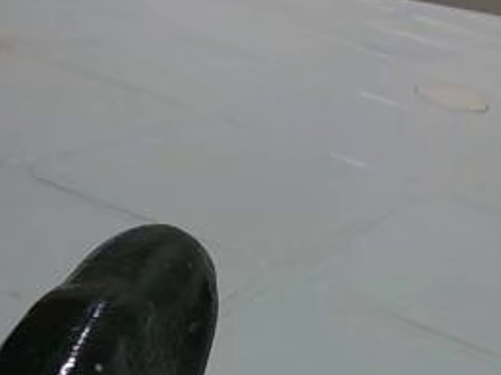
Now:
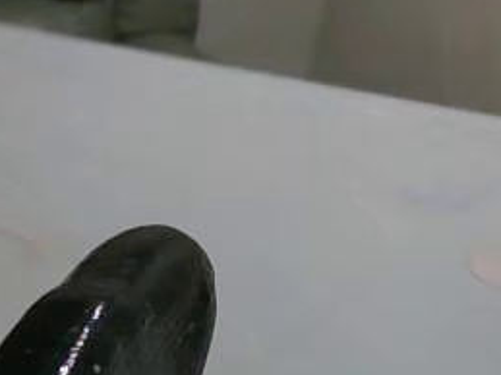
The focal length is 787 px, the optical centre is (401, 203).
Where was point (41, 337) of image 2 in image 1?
on the gripper
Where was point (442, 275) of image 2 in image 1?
[408, 92]
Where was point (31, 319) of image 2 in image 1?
on the gripper
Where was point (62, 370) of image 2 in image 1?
on the gripper
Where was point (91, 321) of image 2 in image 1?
on the gripper
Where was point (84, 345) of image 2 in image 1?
on the gripper
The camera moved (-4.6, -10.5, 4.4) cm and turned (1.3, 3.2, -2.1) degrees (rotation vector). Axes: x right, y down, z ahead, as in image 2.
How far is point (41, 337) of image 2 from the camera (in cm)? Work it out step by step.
Same point in image 1: it moves with the camera, so can't triangulate
Depth by eye ~ 7.0 cm
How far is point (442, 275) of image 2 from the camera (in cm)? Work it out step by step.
Same point in image 1: (408, 92)
Lens distortion: small
Without the rotation = (408, 92) rotated by (-1.3, -3.2, 2.1) degrees = (368, 110)
Disparity in y = 110 - 275 = -165 px
Pixels from centre = 110 - 203 = -93 px
Depth = (focal length * move down - pixels from centre * move ahead) / disparity = (787 * (-10.5) - (-93) * 4.4) / (-165) = (-8263.5 - (-409.2)) / (-165) = -7854.3 / (-165) = 47.6 cm
